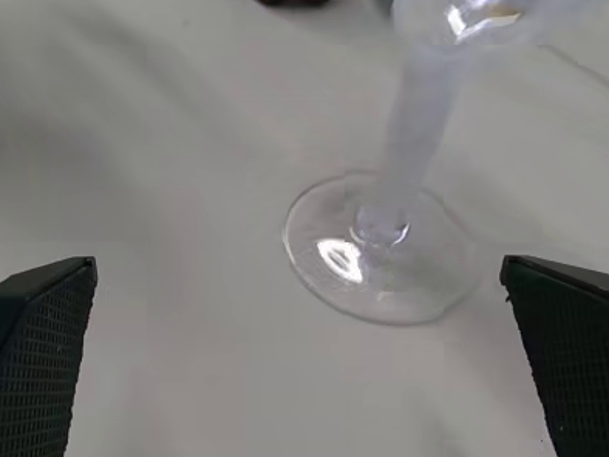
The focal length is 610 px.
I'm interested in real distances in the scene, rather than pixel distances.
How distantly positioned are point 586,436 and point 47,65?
26.1 cm

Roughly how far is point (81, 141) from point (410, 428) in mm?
163

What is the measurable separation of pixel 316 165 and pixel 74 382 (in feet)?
0.564

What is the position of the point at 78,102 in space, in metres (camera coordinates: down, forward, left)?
(-0.055, 0.253, 0.098)

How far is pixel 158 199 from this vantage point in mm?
223

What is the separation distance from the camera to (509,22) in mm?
140

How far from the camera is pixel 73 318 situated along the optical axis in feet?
0.292

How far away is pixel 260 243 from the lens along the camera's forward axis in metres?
0.217

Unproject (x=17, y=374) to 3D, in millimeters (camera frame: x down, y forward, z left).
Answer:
(17, 66, 32)

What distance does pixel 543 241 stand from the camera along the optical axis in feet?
0.783

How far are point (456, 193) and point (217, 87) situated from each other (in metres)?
0.116

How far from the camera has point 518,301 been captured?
101 mm

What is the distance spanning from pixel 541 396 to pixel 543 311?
0.013m

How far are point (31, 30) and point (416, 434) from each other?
0.251 meters

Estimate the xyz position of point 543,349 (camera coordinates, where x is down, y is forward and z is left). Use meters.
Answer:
(0.018, 0.094, -0.035)

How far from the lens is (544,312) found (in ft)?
0.306

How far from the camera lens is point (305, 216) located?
0.752 feet

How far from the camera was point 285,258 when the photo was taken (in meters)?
0.214
